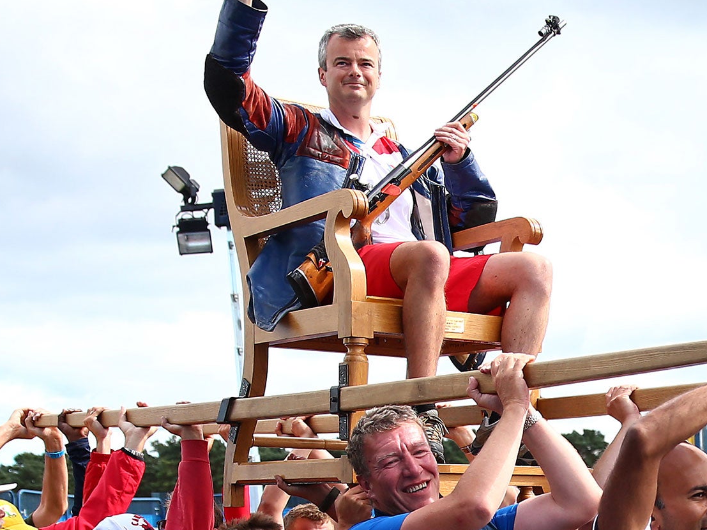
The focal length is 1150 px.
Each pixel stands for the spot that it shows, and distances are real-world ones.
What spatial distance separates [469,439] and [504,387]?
168cm

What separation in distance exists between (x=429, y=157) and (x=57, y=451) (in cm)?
183

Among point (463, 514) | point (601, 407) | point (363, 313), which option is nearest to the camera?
point (463, 514)

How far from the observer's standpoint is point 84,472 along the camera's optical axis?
176 inches

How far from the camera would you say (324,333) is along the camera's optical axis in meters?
3.89

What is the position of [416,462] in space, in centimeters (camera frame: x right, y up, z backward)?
(15, -48, -277)

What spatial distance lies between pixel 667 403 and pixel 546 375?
0.50m

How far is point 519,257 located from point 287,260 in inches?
32.4

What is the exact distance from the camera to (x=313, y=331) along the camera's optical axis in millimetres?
3935

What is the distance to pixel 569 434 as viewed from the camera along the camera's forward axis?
25830mm

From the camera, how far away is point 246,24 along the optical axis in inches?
149

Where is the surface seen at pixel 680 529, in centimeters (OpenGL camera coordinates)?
(73, -59, -252)

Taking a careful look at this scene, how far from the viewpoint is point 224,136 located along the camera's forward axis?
4.53 metres

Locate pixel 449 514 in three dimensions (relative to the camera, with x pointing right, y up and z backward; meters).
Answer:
(0.20, -0.53, -2.43)

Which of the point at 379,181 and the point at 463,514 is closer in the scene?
the point at 463,514

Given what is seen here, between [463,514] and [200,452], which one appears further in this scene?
[200,452]

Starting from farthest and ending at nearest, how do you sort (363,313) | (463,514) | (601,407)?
(363,313) → (601,407) → (463,514)

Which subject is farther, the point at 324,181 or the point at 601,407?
the point at 324,181

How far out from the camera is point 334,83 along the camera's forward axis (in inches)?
167

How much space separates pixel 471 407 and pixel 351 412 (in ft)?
1.19

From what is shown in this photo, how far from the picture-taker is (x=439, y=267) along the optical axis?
3.67 metres

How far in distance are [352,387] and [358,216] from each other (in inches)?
30.8

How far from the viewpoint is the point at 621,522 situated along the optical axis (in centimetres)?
217
